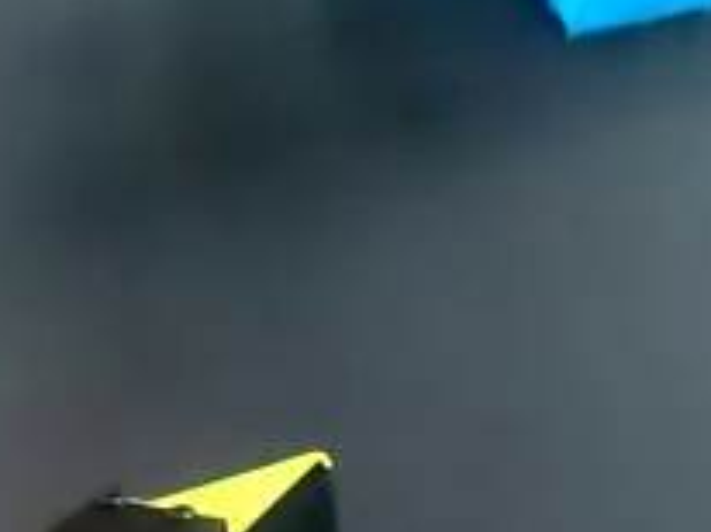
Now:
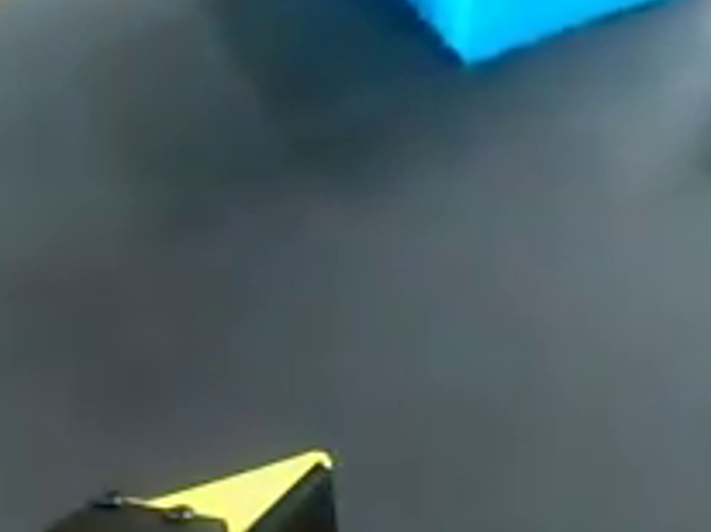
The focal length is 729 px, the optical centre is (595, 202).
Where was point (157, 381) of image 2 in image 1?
[173, 339]
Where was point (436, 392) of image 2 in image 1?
[457, 410]
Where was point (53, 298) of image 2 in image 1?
[85, 226]
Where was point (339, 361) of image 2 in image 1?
[364, 355]
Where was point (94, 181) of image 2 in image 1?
[149, 101]
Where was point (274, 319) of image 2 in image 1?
[305, 295]
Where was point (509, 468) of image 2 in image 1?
[512, 507]
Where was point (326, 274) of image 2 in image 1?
[369, 255]
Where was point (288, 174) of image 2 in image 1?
[352, 131]
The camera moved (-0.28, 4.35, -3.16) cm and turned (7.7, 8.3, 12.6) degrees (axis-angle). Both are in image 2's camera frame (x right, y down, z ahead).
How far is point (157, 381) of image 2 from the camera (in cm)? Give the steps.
Match in image 1: (173, 339)
Lens distortion: too large to triangulate
Depth ≈ 21.3 cm
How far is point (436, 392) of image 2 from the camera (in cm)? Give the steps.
Match in image 1: (457, 410)
Lens distortion: too large to triangulate
Depth ≈ 24.0 cm
